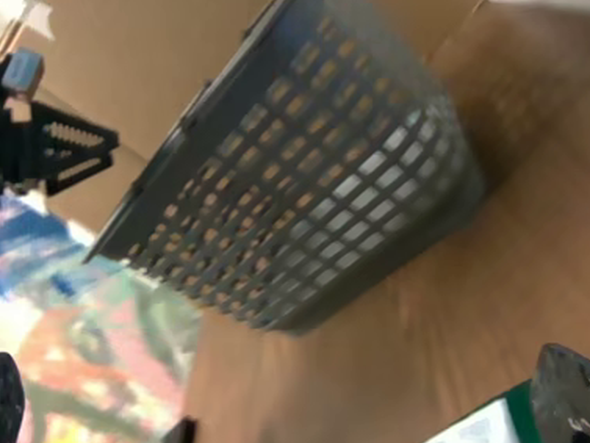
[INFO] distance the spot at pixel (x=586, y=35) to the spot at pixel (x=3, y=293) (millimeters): 1165
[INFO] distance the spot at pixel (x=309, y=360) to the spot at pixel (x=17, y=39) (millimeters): 737
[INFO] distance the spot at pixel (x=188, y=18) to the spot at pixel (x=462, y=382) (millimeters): 717
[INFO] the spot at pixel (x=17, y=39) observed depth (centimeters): 85
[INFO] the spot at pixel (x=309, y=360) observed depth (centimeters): 61
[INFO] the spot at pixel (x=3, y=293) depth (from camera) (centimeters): 110
